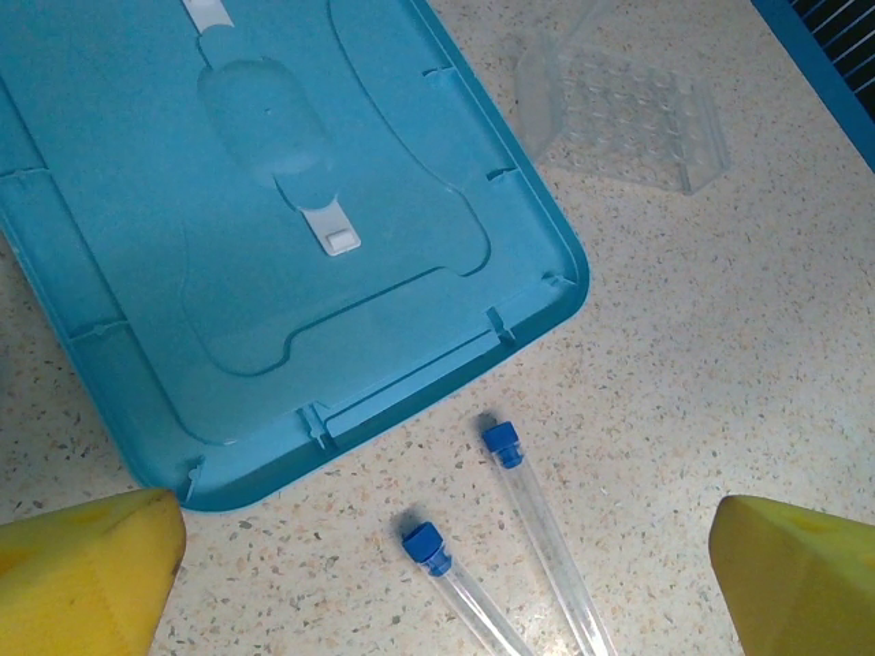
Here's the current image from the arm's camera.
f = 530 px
[INFO] side offset from the gripper to the blue cap at [502, 440]: right by 1 inch
[INFO] the lid at [283, 228] lateral offset from jaws: left by 3 inches
[INFO] gripper advance to level with the lid at [283, 228]: 7 inches
[INFO] forward end effector travel left to the blue cap at [502, 440]: 5 inches
